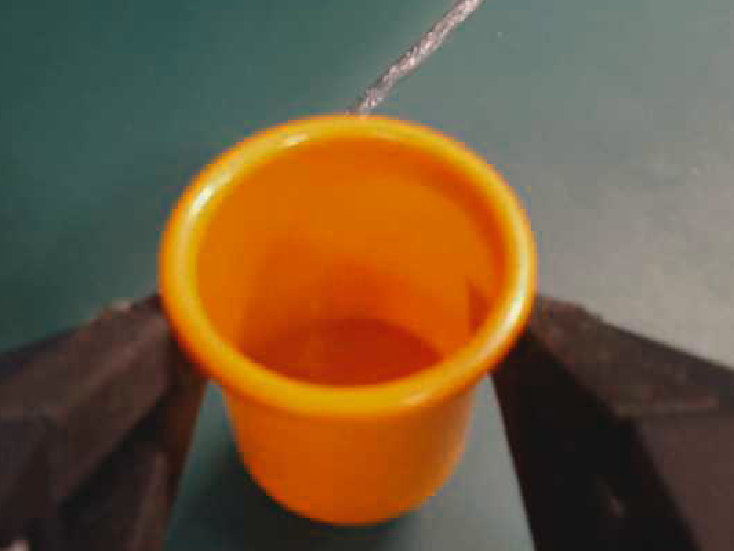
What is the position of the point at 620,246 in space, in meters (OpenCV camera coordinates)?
(0.063, -0.007, 0.221)

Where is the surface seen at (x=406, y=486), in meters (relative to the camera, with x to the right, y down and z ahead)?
(0.007, 0.036, 0.148)

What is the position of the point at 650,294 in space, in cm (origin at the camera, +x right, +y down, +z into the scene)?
(6.8, 0.5, 21.2)

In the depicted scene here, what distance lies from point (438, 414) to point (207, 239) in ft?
0.146

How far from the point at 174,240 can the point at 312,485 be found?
4.6cm

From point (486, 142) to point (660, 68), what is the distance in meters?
0.064

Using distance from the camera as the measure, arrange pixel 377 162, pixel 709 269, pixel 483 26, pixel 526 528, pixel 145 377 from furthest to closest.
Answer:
pixel 483 26
pixel 709 269
pixel 526 528
pixel 377 162
pixel 145 377

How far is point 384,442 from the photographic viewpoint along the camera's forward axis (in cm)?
12.5

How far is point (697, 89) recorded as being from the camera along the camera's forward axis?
25.7cm

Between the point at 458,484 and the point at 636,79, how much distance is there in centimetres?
13.9

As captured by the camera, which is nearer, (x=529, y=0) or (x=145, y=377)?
(x=145, y=377)

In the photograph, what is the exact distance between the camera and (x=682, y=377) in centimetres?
9.5

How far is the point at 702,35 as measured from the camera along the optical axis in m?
0.271

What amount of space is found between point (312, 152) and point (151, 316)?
0.041 metres

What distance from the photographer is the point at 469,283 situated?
0.494 ft

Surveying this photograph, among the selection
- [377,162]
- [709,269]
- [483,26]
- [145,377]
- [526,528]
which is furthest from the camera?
[483,26]

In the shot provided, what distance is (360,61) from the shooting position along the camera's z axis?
244mm

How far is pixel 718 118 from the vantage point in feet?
0.822

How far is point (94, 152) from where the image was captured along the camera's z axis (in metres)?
0.224

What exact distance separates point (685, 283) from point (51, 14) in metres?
0.199

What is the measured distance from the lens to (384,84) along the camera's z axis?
0.239 m

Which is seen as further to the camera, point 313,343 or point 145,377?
point 313,343

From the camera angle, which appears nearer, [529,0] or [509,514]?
[509,514]
